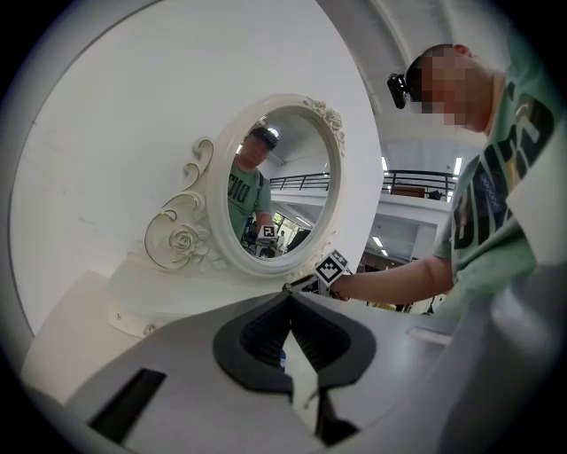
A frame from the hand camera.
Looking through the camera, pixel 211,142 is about 0.246 m away.
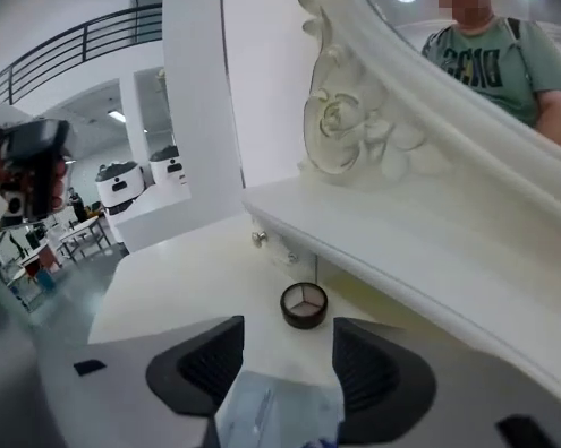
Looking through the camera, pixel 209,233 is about 0.363 m away.
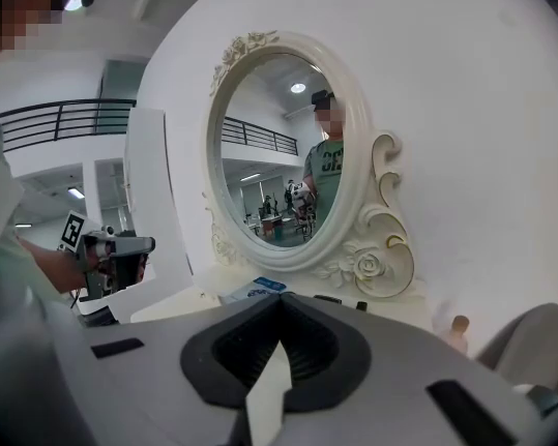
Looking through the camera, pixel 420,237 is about 0.211 m away.
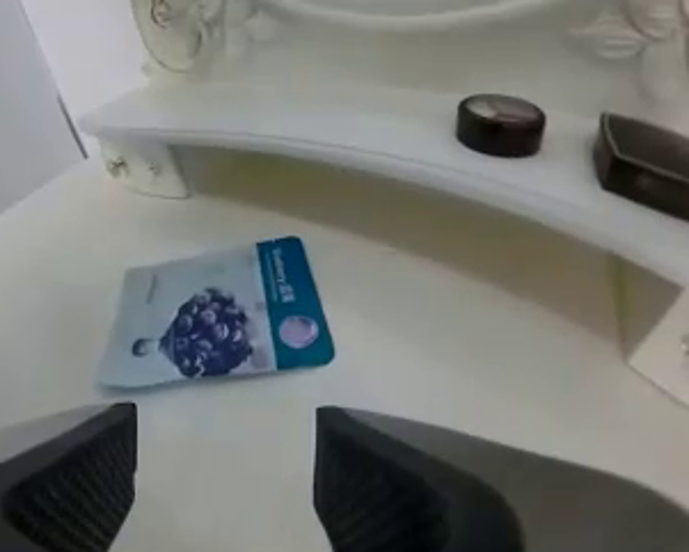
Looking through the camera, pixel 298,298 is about 0.238 m away.
